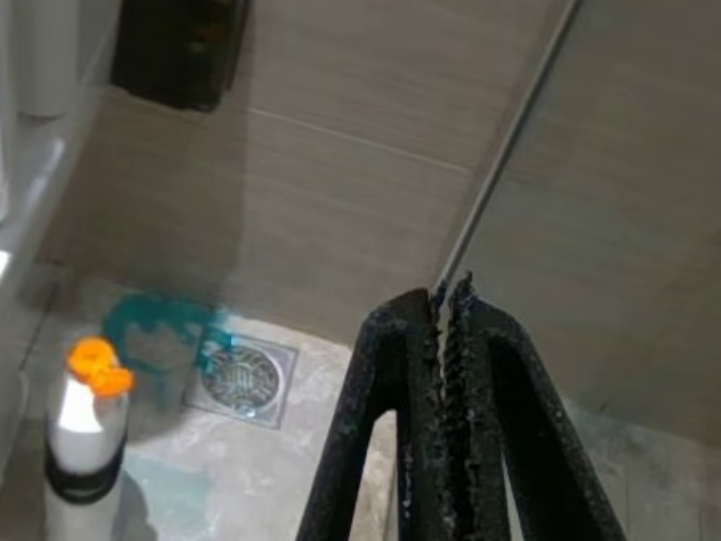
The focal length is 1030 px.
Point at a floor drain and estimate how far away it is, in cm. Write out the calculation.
Position in the image: (243, 364)
Edges: (199, 367), (285, 389)
Size in pixels = √((285 − 199)² + (389 − 367)²) = 89 px
Real size ≈ 9.1 cm
Depth = focal length × real size / size in pixels = 1030 × 9.1 / 89 = 105.3 cm
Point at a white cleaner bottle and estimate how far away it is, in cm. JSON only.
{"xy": [86, 412], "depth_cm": 71.6}
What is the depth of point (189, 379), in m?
1.040
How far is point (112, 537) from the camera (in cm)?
87.9
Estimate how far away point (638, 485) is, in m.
1.056
